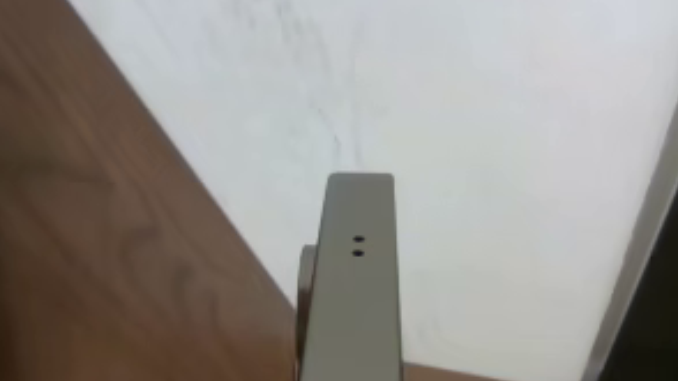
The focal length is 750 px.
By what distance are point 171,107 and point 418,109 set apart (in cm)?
19.0

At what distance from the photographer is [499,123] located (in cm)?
46.8

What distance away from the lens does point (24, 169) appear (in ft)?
1.462

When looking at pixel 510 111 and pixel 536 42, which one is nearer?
pixel 536 42

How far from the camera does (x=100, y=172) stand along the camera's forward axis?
51.8 cm

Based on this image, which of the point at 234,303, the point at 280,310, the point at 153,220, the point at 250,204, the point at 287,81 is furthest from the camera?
the point at 280,310

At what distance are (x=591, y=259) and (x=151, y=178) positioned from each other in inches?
14.09

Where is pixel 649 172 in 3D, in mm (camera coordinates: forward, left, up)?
(475, -199, 12)

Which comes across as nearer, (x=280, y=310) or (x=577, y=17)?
(x=577, y=17)

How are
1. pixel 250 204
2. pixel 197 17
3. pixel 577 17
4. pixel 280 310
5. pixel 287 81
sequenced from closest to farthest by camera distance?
pixel 577 17, pixel 197 17, pixel 287 81, pixel 250 204, pixel 280 310

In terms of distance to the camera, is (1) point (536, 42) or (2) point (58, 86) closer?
(1) point (536, 42)

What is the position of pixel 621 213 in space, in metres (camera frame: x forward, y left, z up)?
(0.526, -0.201, -0.017)

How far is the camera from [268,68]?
47.7 cm

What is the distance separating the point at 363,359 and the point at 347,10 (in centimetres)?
33.8

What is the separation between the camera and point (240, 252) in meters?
0.765

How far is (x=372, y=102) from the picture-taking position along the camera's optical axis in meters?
0.483

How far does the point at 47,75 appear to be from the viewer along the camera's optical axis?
45.6 centimetres

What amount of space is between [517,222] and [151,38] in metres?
0.302

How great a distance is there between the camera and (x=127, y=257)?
0.567 metres

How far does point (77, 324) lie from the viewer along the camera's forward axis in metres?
0.514

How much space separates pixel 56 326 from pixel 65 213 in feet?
0.246

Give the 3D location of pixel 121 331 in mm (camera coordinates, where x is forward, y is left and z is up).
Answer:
(569, 165, -107)

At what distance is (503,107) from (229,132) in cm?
21.5
